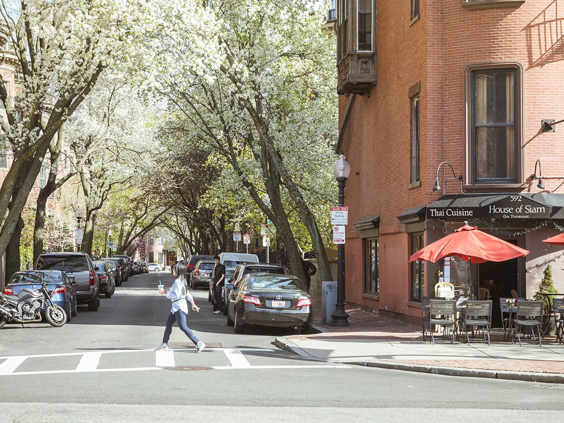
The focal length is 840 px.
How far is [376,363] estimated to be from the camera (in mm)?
13772

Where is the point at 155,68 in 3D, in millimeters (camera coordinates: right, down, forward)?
(-3229, -3643, 21581)

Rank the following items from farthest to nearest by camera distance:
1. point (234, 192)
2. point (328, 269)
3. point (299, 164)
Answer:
1. point (234, 192)
2. point (299, 164)
3. point (328, 269)

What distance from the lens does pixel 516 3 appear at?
738 inches

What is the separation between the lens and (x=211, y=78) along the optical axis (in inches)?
856

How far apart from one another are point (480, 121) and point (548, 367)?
7.74m

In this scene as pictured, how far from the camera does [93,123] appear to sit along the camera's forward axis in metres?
38.5

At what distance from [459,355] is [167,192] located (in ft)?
134

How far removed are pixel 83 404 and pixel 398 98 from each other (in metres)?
14.9

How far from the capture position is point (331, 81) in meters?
32.7

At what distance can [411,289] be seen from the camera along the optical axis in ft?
69.6

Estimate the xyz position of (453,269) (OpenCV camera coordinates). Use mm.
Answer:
(3878, 1320, 19106)

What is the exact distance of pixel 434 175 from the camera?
1940 centimetres

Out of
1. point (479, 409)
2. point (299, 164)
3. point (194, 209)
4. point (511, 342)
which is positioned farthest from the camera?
point (194, 209)

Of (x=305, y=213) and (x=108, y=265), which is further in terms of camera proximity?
(x=108, y=265)

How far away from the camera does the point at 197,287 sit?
4638 cm

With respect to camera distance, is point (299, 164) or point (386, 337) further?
point (299, 164)

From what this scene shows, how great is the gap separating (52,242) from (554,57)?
43298 millimetres

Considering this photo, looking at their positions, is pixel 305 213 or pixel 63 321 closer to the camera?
pixel 63 321

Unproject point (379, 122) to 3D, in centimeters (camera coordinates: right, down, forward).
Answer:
(282, -258, 2448)

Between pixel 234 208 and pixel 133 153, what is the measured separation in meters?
7.03

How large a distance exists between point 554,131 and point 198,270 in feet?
91.4

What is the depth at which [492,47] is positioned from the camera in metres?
19.0
